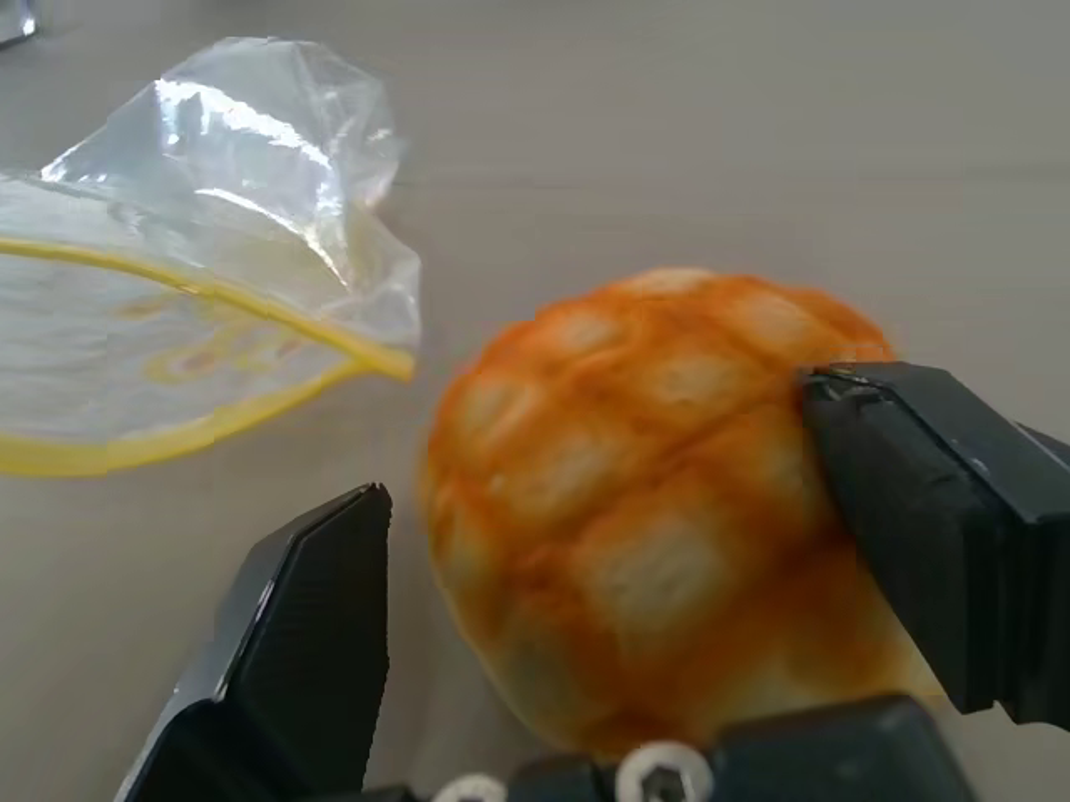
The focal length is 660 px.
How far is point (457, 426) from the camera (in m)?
0.107
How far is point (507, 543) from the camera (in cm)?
8.9
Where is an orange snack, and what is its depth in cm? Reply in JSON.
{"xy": [651, 500], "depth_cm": 8.6}
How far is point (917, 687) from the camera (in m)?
0.087
